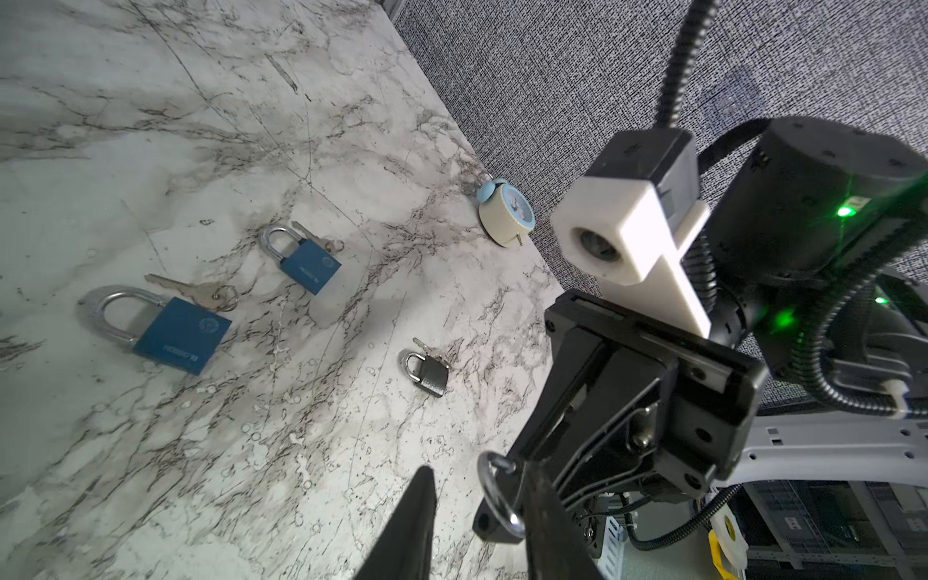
Scanning the photo from the right edge inward, does the loose key near (194, 291) show up earlier than the closed black padlock? no
If the next step is backing off from the closed black padlock, which way, right or left in the camera image, should the gripper head? right
Suppose a toy car drives from the loose key near (194, 291) straight to the photo's left side. Does it have to cross the middle of the photo? no
